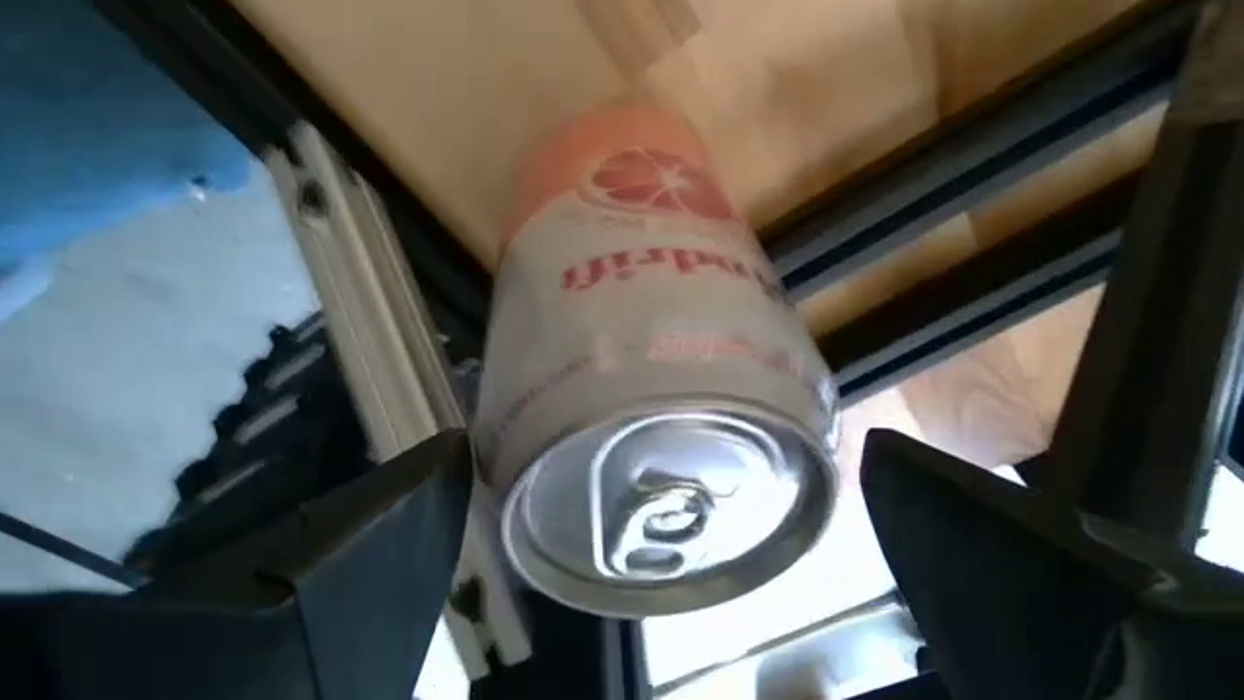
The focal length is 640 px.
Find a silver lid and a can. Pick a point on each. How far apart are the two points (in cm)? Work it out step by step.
Silver lid: at (667, 508), depth ~ 10.9 cm
Can: at (657, 415), depth ~ 9.5 cm
Gap across the image ~ 1.8 cm
Depth gap = 10.9 - 9.5 = 1.4 cm
Total distance = sqrt(gap across the image**2 + depth gap**2) = sqrt(1.8**2 + 1.4**2) = 2.3 cm
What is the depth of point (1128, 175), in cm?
20.1
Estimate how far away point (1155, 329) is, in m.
0.121
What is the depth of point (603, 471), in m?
0.102
